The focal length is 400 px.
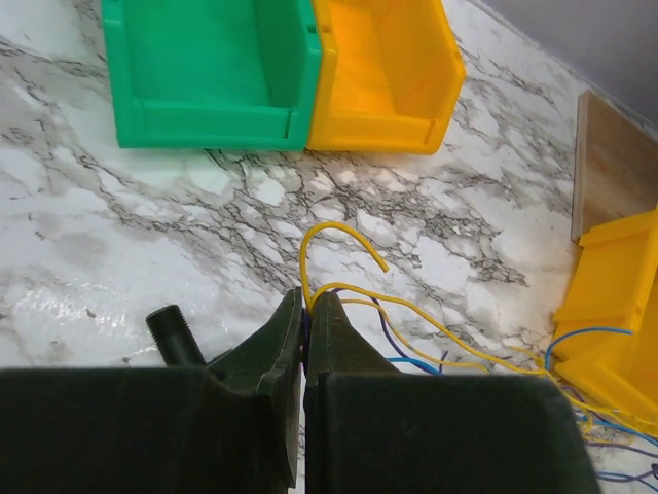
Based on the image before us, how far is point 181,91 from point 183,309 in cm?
15.7

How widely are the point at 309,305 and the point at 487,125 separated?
37.1 centimetres

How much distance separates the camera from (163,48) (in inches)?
11.44

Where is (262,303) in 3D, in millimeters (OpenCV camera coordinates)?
(-47, 34, 271)

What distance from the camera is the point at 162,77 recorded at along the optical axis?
0.933ft

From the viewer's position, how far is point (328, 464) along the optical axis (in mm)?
29

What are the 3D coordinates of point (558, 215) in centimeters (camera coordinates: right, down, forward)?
(24.2, -3.9, 42.6)

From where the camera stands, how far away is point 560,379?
359mm

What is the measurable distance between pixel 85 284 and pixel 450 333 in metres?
0.260

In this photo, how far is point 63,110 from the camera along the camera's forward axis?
0.254m

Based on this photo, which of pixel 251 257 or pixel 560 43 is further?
pixel 560 43

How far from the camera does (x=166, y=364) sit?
0.773 ft

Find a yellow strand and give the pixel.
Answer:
(359, 238)

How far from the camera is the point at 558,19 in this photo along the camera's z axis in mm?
492

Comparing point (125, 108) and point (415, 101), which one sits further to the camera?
point (415, 101)

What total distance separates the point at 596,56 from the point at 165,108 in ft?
1.815

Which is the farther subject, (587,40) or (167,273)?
(587,40)

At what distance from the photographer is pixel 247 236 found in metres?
0.280
